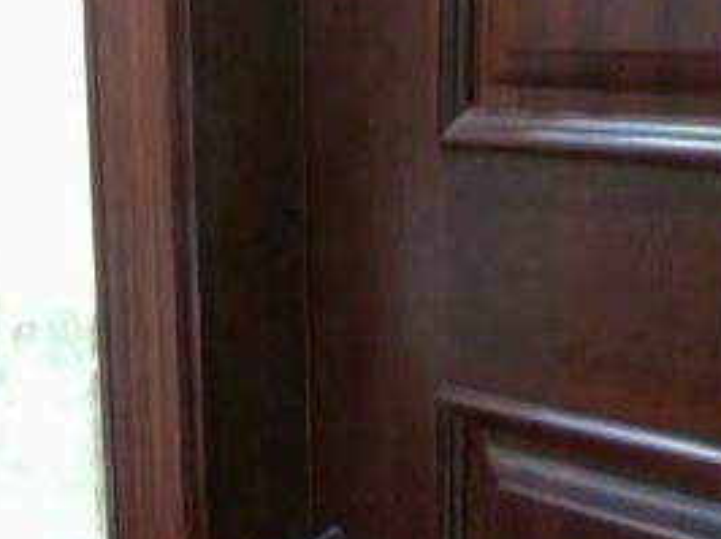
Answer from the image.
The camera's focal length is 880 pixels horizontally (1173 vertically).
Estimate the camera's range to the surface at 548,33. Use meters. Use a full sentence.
The picture puts the surface at 548,33 at a depth of 0.510 meters.
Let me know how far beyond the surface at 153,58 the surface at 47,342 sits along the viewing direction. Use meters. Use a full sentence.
The depth gap between the surface at 153,58 and the farther surface at 47,342 is 0.109 meters.
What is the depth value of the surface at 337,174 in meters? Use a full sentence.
The picture puts the surface at 337,174 at a depth of 0.613 meters.
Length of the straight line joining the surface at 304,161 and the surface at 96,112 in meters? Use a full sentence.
A straight line from the surface at 304,161 to the surface at 96,112 would be 0.134 meters long.
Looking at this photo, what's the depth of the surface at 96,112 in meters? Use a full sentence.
Seen from the camera, the surface at 96,112 lies at a depth of 0.579 meters.
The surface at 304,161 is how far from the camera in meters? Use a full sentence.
The camera is separated from the surface at 304,161 by 0.627 meters.
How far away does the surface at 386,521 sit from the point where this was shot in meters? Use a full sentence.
From the lens, the surface at 386,521 is about 0.621 meters away.
